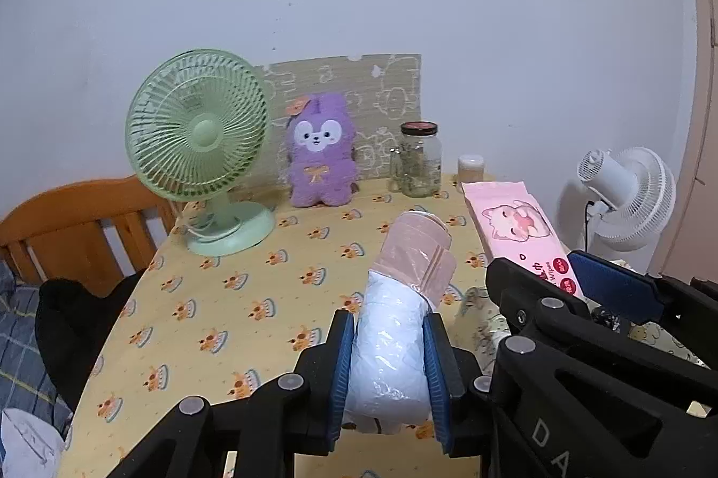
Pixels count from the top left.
[request] teleop here, will the purple plush toy fit between the pads at 0.2 meters open?
[reply] Yes
[request] distance camera the purple plush toy
Round it.
[reply] 0.60 meters
[request] hey which is further back, the green desk fan or the pink wipes pack at (x=512, y=226)
[reply] The green desk fan
